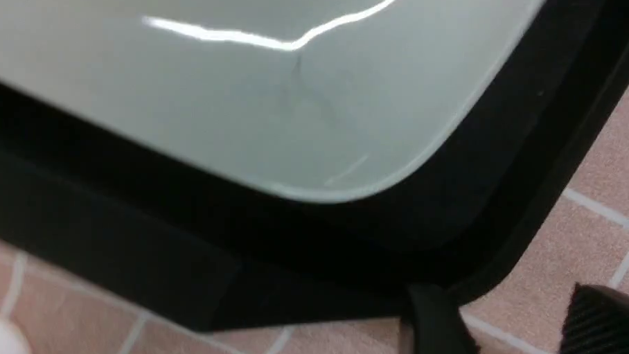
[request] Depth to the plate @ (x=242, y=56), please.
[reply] Around 16.5 centimeters.
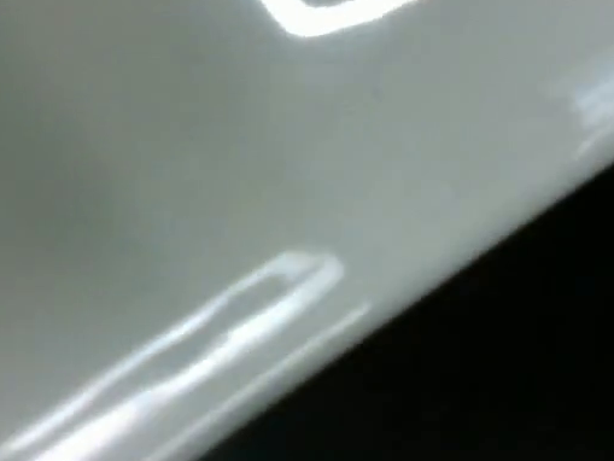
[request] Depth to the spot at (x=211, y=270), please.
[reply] Around 13.2 centimeters.
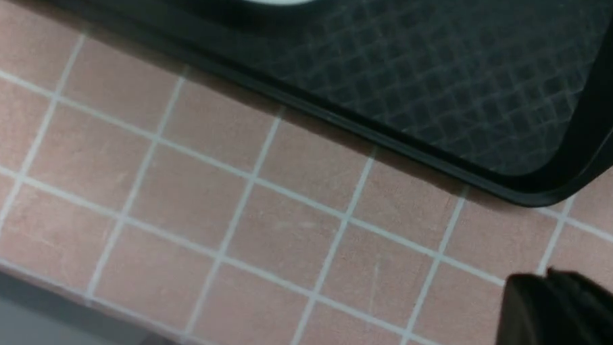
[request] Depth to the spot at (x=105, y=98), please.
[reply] Around 29.3 centimeters.
